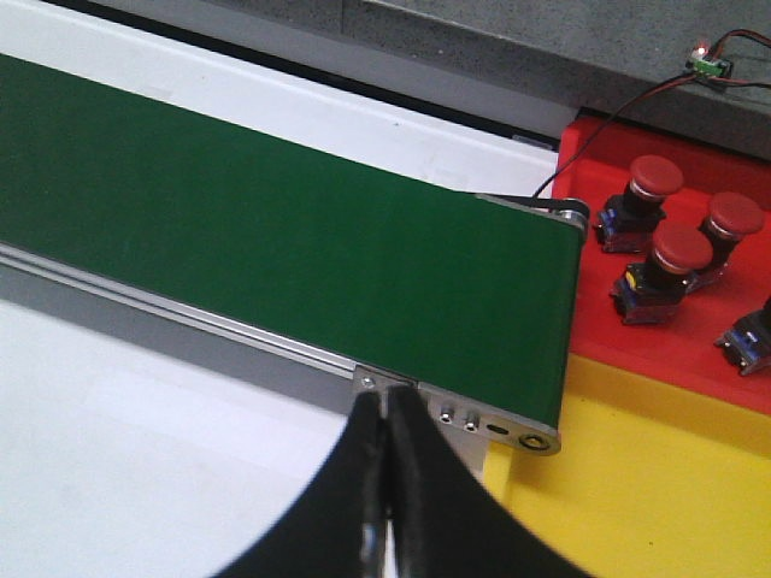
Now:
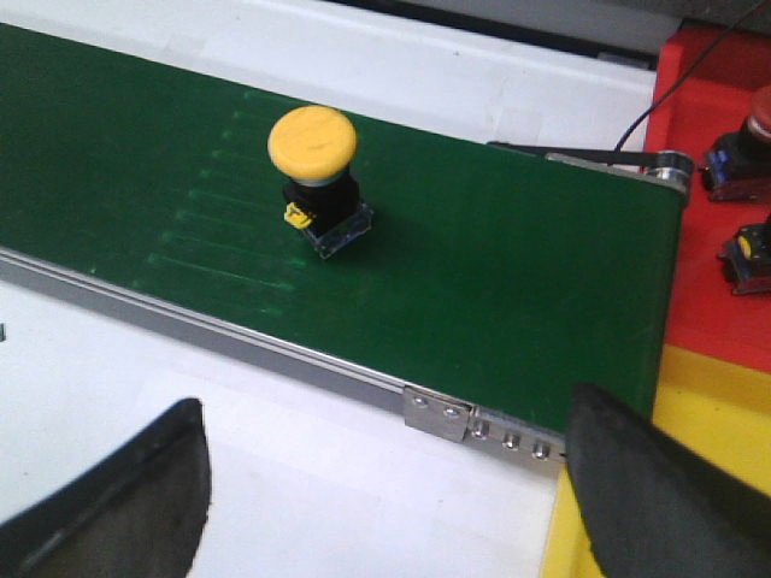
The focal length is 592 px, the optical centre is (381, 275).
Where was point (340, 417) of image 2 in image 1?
[286, 415]
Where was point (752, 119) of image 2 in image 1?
[633, 181]
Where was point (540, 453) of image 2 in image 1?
[471, 423]
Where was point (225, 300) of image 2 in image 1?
[193, 289]
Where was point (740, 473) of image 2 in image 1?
[635, 467]
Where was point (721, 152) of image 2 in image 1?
[610, 210]
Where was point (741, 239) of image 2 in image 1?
[627, 274]
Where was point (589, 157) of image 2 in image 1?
[508, 199]
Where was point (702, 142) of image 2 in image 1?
[596, 206]
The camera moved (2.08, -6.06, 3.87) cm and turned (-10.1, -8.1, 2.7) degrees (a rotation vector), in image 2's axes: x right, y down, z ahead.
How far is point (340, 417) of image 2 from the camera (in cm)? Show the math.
Match in image 1: (286, 415)
Lens distortion: small
Without the rotation = (286, 415) rotated by (10.1, 8.1, -2.7) degrees = (376, 309)
Parallax in y = 309 − 417 = -108 px
Pixels from centre = 309 − 275 = 34 px
Depth = (focal length × move down − pixels from centre × move ahead) ÷ parallax = (592 × (-6.06) − 34 × 3.87) ÷ (-108) = (-3587.52 − 131.58) ÷ (-108) = -3719.1 ÷ (-108) = 34.4 cm
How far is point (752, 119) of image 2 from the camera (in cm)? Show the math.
Match in image 1: (633, 181)
Lens distortion: small
Without the rotation = (633, 181) rotated by (10.1, 8.1, -2.7) degrees = (747, 42)
Parallax in y = 42 − 119 = -77 px
Pixels from centre = 42 − 275 = -233 px
Depth = (focal length × move down − pixels from centre × move ahead) ÷ parallax = (592 × (-6.06) − (-233) × 3.87) ÷ (-77) = (-3587.52 − (-901.71)) ÷ (-77) = -2685.81 ÷ (-77) = 34.9 cm
